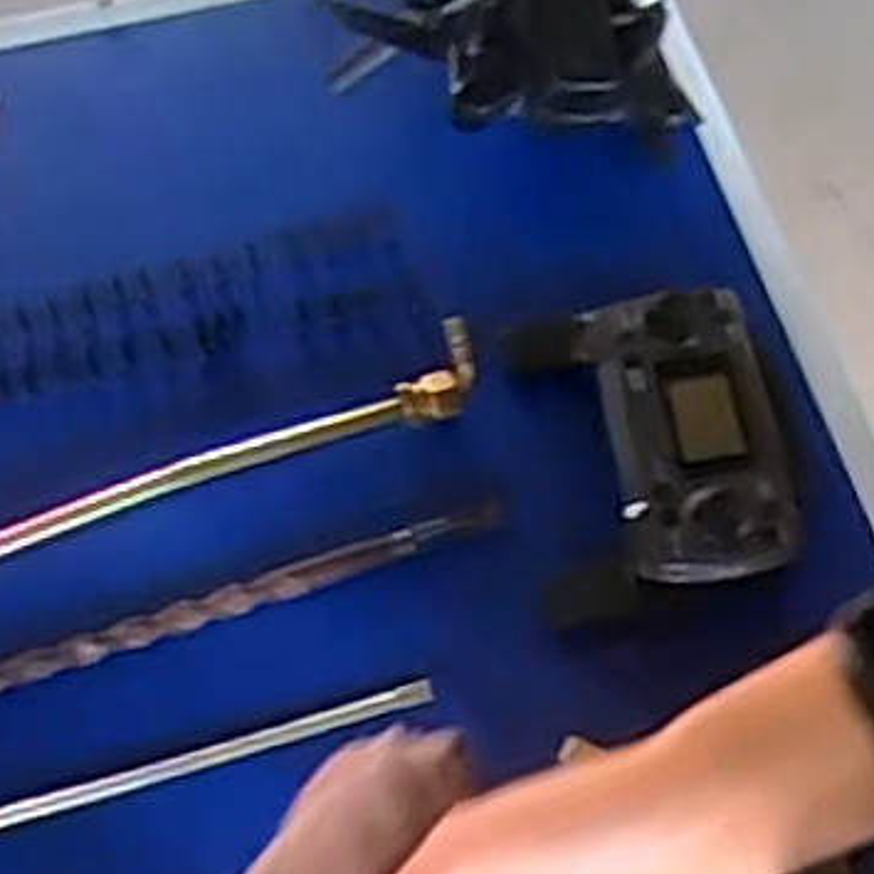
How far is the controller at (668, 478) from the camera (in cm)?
65.4
